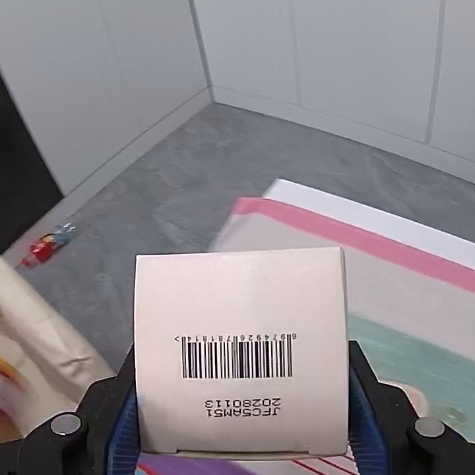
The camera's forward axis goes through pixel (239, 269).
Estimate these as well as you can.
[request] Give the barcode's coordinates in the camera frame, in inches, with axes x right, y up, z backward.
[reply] [0.0, -1.0, -3.5]
